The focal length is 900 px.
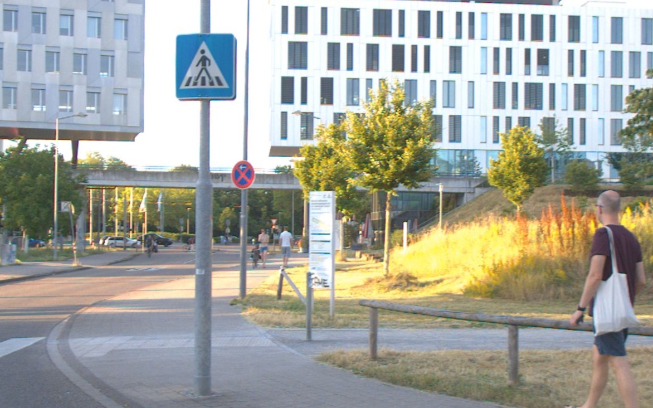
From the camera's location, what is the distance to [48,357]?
1184 cm

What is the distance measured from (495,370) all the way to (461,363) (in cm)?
56

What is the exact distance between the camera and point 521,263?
67.4ft

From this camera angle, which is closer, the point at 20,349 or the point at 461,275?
the point at 20,349

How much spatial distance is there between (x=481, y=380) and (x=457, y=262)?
1949 cm

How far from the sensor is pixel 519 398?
8110 millimetres

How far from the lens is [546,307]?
18.5 metres

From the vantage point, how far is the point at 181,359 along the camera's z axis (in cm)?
1128

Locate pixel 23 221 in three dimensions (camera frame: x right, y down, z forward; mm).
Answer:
(-19875, 1064, 59314)

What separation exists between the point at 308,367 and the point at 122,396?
2.45 meters

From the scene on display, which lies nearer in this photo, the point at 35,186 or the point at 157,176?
the point at 35,186

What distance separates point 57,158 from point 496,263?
50.2 metres

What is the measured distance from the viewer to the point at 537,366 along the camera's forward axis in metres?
10.3

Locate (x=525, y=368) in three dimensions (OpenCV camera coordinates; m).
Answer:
(2.28, 1.79, 10.24)

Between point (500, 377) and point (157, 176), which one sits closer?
point (500, 377)

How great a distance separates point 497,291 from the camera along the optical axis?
19.9 metres

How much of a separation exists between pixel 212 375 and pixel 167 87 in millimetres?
3025

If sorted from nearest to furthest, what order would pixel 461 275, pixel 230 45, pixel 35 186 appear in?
pixel 230 45 → pixel 461 275 → pixel 35 186

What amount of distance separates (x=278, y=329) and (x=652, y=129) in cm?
698

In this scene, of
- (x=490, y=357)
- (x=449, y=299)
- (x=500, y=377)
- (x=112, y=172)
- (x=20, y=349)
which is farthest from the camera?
(x=112, y=172)

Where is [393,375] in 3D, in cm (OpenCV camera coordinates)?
(72, 175, 956)

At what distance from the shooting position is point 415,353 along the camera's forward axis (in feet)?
36.5

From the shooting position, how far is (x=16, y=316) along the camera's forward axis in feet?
61.9
